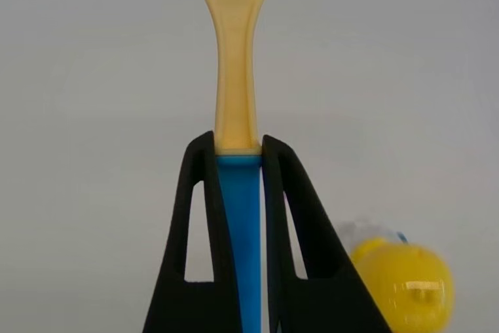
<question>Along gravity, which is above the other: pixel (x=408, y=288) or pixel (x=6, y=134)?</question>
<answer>Pixel (x=408, y=288).</answer>
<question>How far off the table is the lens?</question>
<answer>350 millimeters.</answer>
